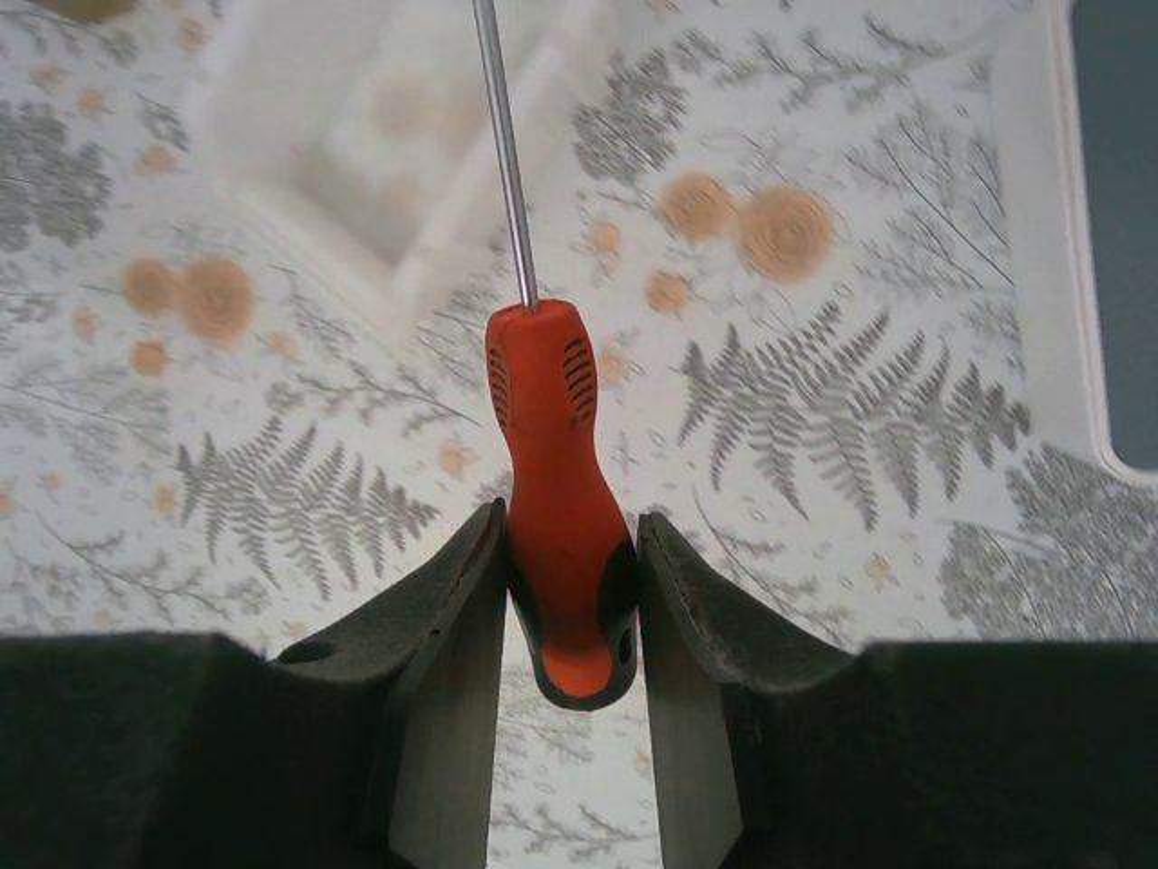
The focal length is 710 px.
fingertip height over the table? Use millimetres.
195
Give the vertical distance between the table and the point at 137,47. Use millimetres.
0
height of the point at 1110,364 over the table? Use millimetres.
58
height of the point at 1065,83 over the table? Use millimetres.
53
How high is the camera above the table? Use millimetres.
335
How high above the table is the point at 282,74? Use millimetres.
39
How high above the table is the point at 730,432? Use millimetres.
0
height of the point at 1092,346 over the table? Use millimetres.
57
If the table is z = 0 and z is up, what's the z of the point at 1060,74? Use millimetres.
52
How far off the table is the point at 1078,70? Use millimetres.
56
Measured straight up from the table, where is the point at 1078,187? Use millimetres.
55
